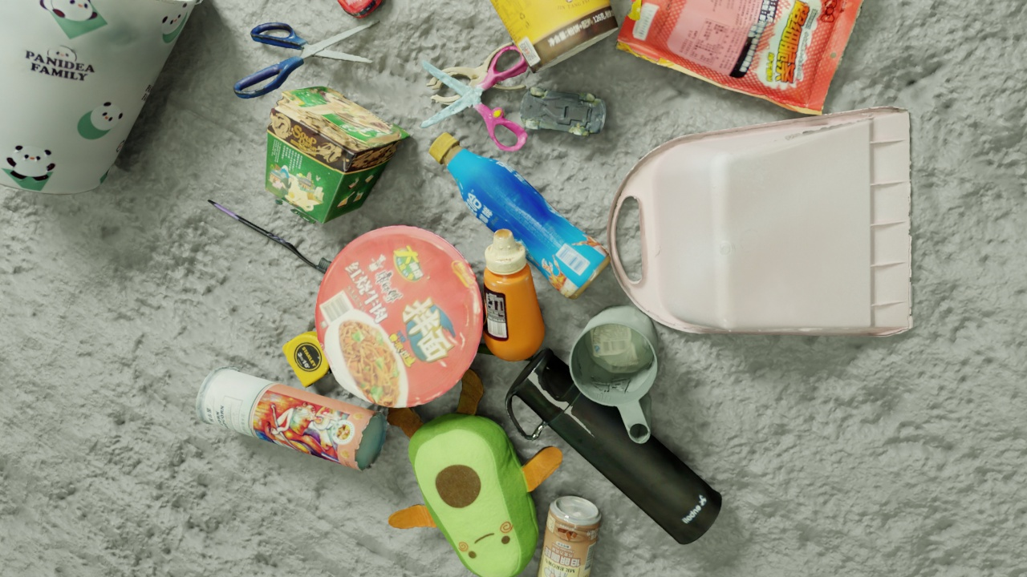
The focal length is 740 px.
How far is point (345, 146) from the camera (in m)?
0.735
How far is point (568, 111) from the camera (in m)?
0.736
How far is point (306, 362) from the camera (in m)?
0.855
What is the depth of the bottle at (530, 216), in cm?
76.7
